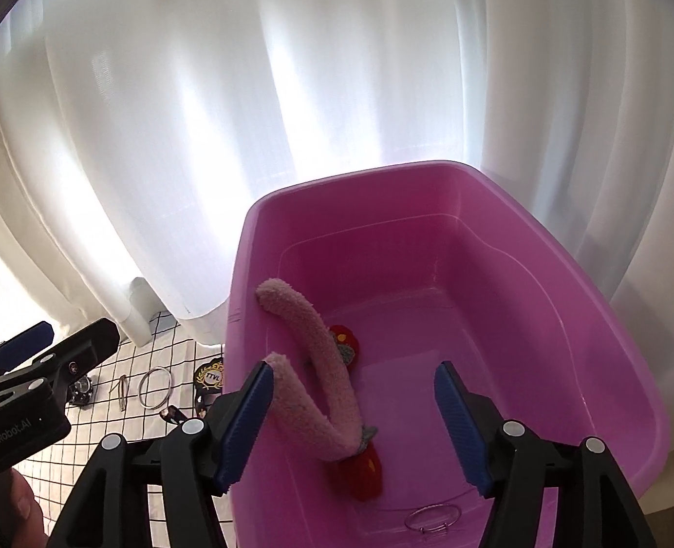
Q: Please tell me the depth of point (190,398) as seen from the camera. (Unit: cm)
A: I'd say 35.5 cm.
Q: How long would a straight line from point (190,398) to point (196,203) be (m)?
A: About 0.257 m, straight-line.
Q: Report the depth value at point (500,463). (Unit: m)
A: Point (500,463) sits about 0.059 m away.
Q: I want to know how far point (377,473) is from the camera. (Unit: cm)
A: It's about 22.8 cm away.
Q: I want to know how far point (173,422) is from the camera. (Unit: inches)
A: Approximately 11.4 in.
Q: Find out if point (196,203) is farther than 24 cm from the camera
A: yes
